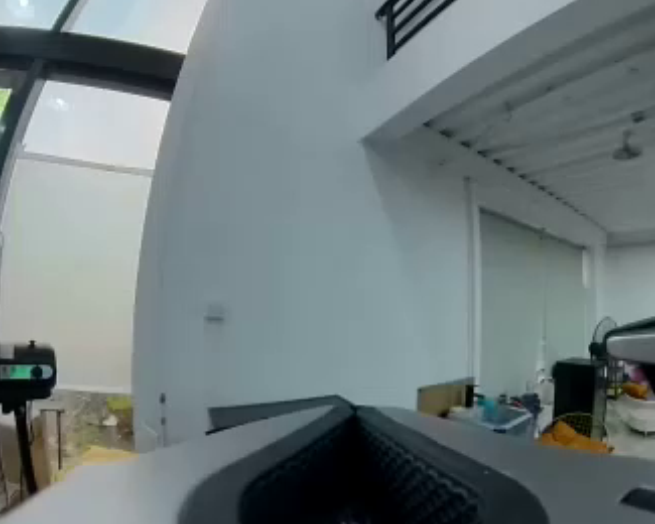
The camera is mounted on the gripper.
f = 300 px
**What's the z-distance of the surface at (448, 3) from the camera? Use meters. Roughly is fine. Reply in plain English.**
The depth of the surface at (448, 3) is 1.40 m.

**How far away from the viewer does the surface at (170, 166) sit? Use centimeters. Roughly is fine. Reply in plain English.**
The surface at (170, 166) has a depth from the camera of 135 cm.

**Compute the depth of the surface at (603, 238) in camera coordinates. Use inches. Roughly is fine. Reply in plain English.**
The surface at (603, 238) is at a depth of 161 in.

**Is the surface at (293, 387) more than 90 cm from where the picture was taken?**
Yep

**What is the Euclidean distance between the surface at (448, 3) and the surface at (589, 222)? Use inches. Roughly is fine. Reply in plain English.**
The straight-line distance between the surface at (448, 3) and the surface at (589, 222) is 159 in.

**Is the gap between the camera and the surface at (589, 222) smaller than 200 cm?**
Nope

